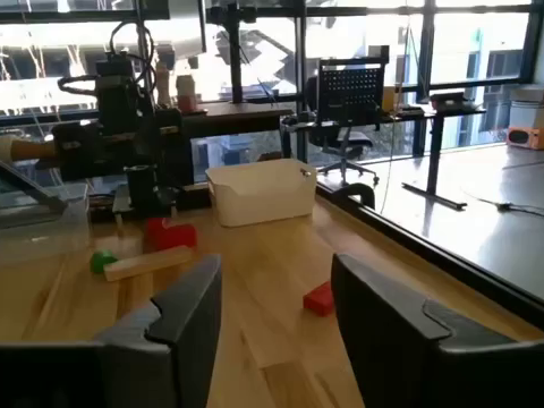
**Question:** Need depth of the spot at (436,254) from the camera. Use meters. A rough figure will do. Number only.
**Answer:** 0.51

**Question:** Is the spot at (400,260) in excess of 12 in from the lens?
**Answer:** Yes

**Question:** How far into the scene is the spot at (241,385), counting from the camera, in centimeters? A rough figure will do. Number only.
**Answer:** 32

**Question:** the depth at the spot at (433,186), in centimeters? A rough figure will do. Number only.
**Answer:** 355

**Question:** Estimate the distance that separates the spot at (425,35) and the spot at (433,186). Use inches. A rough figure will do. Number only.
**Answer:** 74

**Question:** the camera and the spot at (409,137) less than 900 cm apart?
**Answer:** Yes

